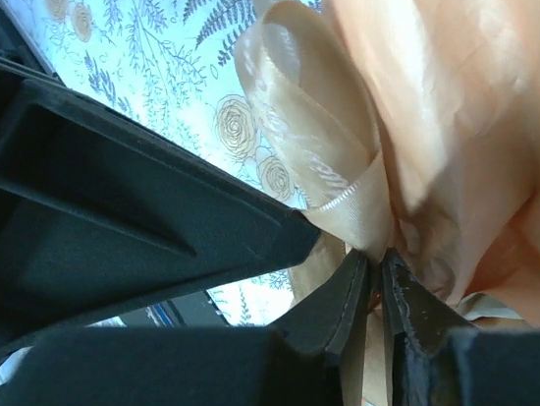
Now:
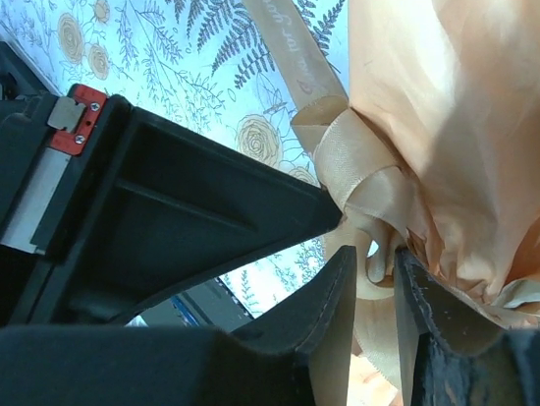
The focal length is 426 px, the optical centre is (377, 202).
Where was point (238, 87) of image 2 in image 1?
[221, 63]
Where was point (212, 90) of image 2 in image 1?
[194, 65]
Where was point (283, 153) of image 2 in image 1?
[260, 139]
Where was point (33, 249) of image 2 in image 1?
moved
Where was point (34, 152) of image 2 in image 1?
out of view
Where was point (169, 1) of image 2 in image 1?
out of view
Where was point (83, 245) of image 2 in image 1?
moved
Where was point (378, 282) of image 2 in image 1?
hidden
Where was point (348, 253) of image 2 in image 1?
moved
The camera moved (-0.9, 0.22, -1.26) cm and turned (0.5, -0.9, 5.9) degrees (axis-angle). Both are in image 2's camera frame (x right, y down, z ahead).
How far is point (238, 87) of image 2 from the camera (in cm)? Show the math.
In image 1: (221, 63)
Lens distortion: small
With the camera's turn undone = (221, 63) rotated by (-0.5, 0.9, -5.9) degrees = (216, 84)
Disparity in x = 216 - 238 = -22 px
Pixels from centre = 216 - 377 = -161 px
Depth = (focal length * move right - pixels from centre * move ahead) / disparity = (426 * (-0.9) - (-161) * (-1.26)) / (-22) = (-383.4 - 202.86) / (-22) = -586.26 / (-22) = 26.6 cm
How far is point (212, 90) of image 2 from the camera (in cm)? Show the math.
In image 1: (194, 65)
Lens distortion: small
With the camera's turn undone = (194, 65) rotated by (-0.5, 0.9, -5.9) degrees = (190, 89)
Disparity in x = 190 - 212 = -22 px
Pixels from centre = 190 - 377 = -187 px
Depth = (focal length * move right - pixels from centre * move ahead) / disparity = (426 * (-0.9) - (-187) * (-1.26)) / (-22) = (-383.4 - 235.62) / (-22) = -619.02 / (-22) = 28.1 cm
